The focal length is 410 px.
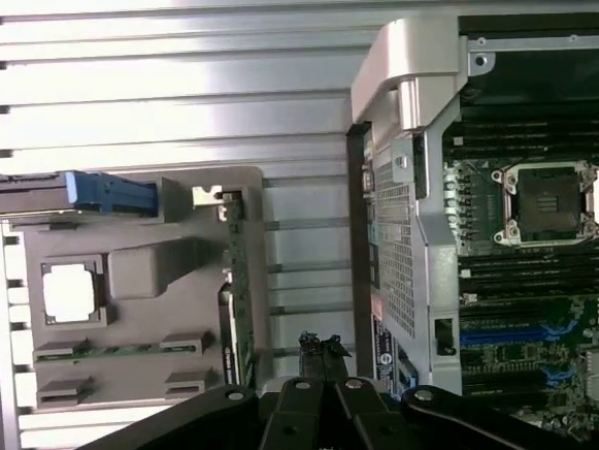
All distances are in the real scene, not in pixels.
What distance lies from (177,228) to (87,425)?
0.21m

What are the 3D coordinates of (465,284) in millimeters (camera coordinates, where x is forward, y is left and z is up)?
(362, -149, -53)

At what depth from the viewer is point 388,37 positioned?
0.22m

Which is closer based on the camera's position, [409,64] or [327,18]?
[409,64]

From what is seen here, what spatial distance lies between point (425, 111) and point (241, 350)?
20.9 cm

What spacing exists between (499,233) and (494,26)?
20.5 cm

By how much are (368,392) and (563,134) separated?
14.19 inches

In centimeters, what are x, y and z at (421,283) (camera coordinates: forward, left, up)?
(22.3, -6.7, -3.2)

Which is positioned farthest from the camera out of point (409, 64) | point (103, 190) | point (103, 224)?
point (103, 224)

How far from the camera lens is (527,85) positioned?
0.994ft

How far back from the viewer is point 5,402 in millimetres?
376

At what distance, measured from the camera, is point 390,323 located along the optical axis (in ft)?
0.98

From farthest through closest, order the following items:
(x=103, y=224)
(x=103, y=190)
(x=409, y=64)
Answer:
(x=103, y=224) > (x=103, y=190) > (x=409, y=64)

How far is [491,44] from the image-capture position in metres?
0.21

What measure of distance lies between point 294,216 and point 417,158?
17.0 cm

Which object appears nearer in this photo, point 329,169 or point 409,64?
point 409,64

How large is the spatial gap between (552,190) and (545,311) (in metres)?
0.11

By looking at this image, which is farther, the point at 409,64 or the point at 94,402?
the point at 94,402

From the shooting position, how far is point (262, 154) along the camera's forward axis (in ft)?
1.24

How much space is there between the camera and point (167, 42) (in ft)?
1.23

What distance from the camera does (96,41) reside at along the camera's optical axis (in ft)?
1.23

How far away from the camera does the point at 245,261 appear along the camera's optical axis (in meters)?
0.33

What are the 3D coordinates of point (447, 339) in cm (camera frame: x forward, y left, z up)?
(21.4, -7.9, -6.1)
